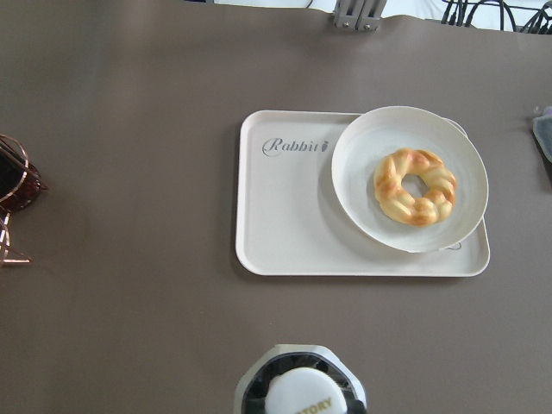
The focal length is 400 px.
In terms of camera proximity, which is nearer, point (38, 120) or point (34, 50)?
point (38, 120)

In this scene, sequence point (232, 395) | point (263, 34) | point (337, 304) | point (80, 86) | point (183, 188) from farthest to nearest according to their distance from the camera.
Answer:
point (263, 34) → point (80, 86) → point (183, 188) → point (337, 304) → point (232, 395)

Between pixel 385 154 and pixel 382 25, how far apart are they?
225mm

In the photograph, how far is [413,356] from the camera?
1.472 feet

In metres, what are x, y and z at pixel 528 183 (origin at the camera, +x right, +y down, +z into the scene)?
(0.340, -0.035, 0.540)

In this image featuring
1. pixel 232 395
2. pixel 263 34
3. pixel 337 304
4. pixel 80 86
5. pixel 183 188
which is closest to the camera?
pixel 232 395

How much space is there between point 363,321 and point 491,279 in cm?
17.1

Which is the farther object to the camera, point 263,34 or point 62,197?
point 263,34

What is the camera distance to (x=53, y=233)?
0.46 m

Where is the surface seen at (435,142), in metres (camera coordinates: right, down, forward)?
(0.212, -0.089, 0.537)

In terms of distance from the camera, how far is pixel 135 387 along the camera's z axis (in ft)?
1.36

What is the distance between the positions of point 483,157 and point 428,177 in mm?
107

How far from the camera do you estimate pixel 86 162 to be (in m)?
0.49

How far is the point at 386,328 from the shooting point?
45.7 centimetres

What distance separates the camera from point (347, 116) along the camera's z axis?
0.54 meters

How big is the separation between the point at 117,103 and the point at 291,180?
9.88 inches

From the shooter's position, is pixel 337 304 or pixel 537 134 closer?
pixel 337 304

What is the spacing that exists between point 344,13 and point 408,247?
346 mm

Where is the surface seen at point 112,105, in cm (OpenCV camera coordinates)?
(-21.4, -13.6, 52.5)

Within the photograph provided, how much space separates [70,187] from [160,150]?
115mm

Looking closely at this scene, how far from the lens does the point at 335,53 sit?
23.05 inches

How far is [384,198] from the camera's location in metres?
0.48

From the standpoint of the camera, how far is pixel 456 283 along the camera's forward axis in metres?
0.48
